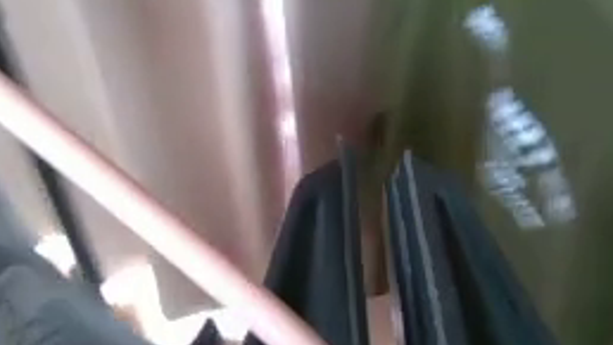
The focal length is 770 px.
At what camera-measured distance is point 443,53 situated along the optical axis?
520 millimetres

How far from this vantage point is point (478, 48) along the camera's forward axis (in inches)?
18.23

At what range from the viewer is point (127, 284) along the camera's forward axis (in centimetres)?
119.7

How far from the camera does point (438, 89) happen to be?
0.535 metres

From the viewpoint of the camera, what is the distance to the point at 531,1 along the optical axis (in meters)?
0.391

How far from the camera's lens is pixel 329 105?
740 millimetres

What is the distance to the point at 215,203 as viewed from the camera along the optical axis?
3.140ft
